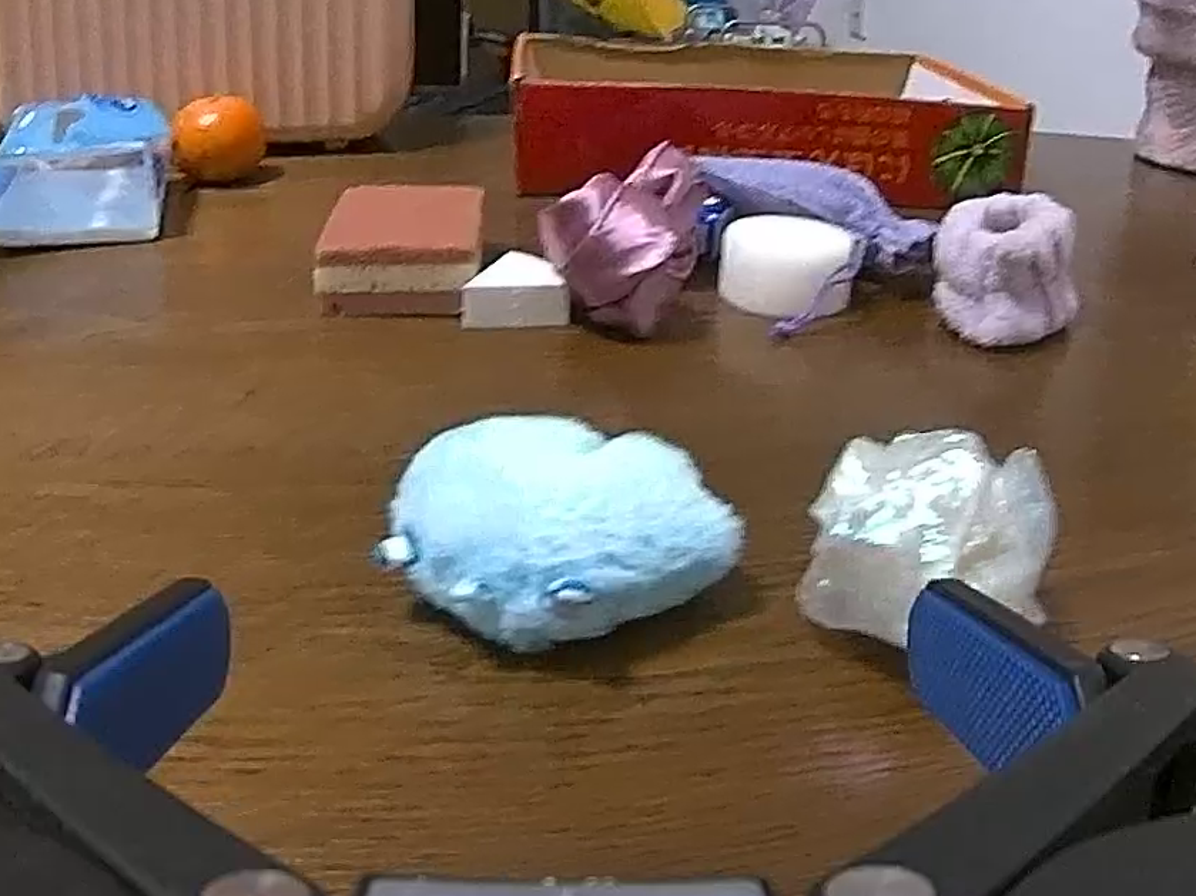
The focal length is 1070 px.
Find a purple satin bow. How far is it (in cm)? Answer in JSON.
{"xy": [627, 255], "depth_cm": 42.6}
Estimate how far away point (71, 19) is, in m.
0.66
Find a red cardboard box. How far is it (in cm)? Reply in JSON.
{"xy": [770, 124], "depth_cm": 62.3}
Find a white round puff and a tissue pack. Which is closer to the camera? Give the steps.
White round puff: at (784, 262), depth ≈ 46.1 cm
Tissue pack: at (71, 188), depth ≈ 52.3 cm
Comparison: 46.1 < 52.3
Closer to the camera: white round puff
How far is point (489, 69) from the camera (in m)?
4.73
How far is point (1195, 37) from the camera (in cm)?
77.1
